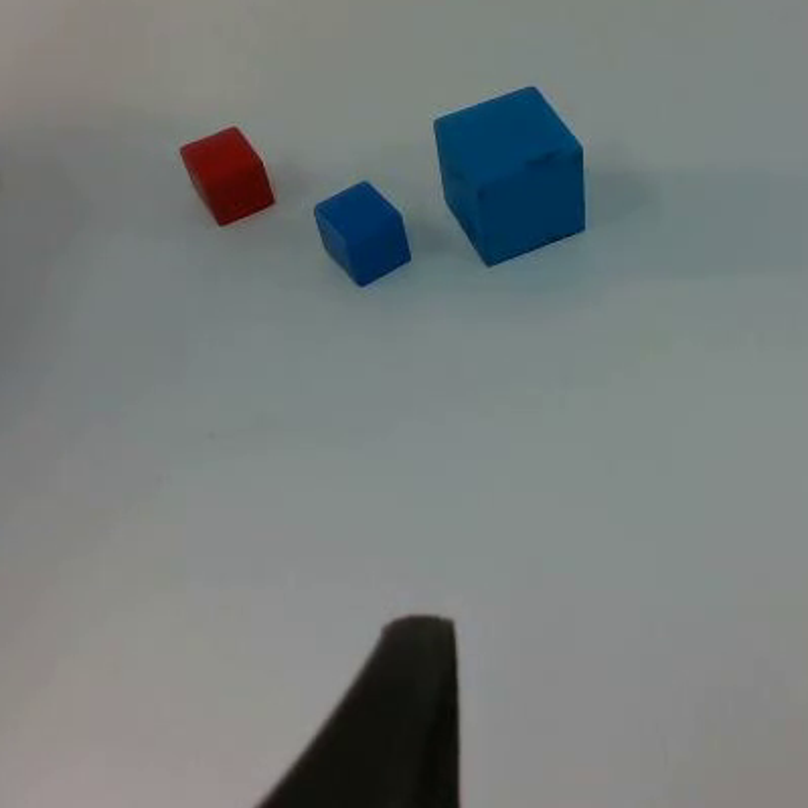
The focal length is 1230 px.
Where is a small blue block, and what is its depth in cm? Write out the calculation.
Pixel: (363, 231)
Edge pixels: (342, 190), (384, 273)
Span in the image = √((384 - 342)² + (273 - 190)²) = 93 px
Actual span ≈ 4.0 cm
Distance = focal length × actual span / span in the image = 1230 × 4.0 / 93 = 52.9 cm
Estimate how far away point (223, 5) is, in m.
0.693
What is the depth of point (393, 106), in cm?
62.4
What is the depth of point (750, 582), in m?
0.435
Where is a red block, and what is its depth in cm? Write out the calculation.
Pixel: (229, 175)
Edge pixels: (210, 136), (250, 216)
Span in the image = √((250 - 210)² + (216 - 136)²) = 89 px
Actual span ≈ 4.0 cm
Distance = focal length × actual span / span in the image = 1230 × 4.0 / 89 = 55.3 cm
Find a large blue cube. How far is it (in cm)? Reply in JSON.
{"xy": [511, 175], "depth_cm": 51.3}
